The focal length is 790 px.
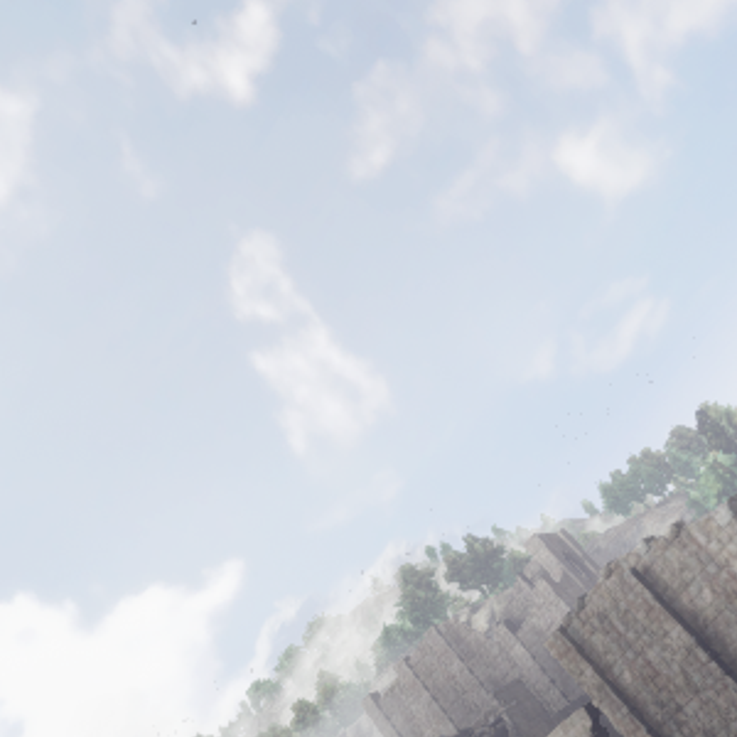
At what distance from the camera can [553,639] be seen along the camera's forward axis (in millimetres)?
32815

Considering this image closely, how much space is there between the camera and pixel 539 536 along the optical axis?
62.9 m

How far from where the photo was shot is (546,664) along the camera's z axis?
56.6m

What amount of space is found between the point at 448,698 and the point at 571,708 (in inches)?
718

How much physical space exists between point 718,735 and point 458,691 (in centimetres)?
3562

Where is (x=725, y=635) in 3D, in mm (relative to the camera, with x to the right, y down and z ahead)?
(12925, 9647, 26968)

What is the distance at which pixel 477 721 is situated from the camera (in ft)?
181

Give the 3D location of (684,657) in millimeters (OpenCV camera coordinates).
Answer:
(11802, 10791, 27922)

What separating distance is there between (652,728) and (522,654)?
1116 inches

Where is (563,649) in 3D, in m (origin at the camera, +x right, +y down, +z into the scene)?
(8.44, 12.11, 32.49)

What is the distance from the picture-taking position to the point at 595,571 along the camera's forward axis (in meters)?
64.0

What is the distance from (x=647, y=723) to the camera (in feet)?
98.9

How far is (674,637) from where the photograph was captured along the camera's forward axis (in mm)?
28153

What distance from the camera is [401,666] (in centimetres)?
6384

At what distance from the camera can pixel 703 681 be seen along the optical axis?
1082 inches
